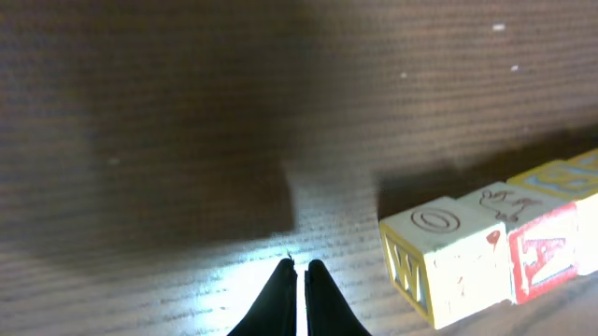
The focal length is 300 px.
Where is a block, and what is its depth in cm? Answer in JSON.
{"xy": [443, 241], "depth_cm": 9.8}
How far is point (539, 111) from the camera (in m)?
0.129
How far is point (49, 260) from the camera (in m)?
0.094
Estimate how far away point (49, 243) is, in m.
0.093
